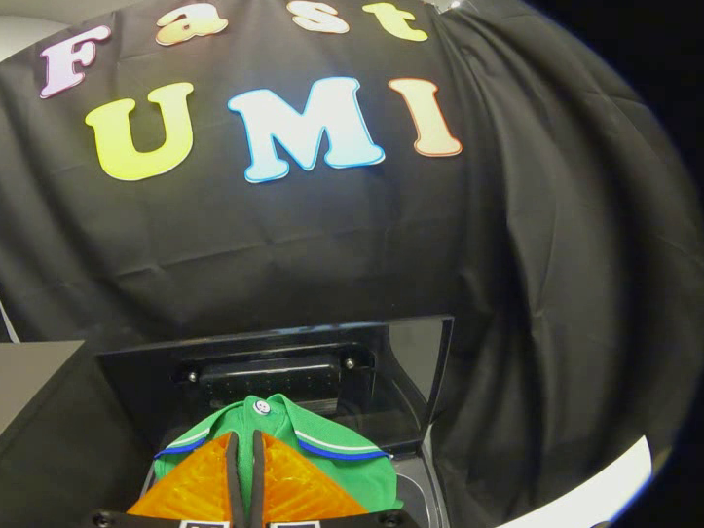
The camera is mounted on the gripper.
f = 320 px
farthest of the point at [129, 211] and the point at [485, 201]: point at [485, 201]
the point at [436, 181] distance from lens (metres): 0.871
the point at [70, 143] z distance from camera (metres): 0.593
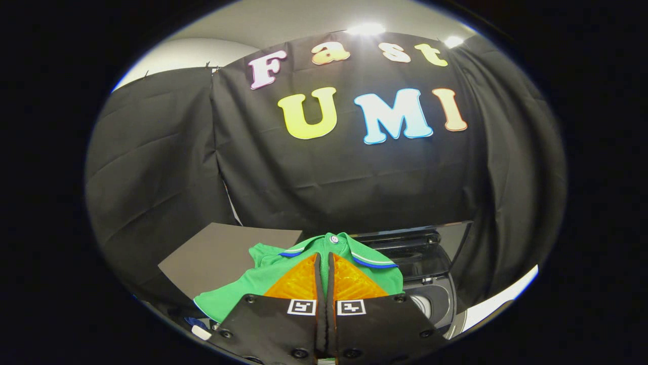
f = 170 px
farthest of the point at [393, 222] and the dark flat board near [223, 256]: point at [393, 222]
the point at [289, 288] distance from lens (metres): 0.079
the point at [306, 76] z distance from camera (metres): 0.736
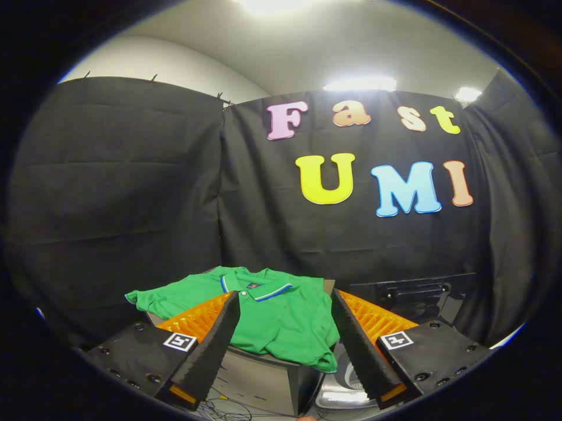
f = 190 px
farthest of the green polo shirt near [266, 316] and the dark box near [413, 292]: dark box
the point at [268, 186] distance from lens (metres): 1.071
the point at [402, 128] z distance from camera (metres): 0.856
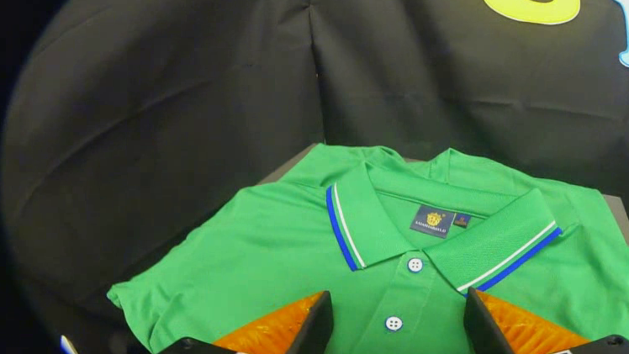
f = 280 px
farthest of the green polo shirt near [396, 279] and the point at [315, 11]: point at [315, 11]
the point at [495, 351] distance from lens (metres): 0.065
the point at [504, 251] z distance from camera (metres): 0.133
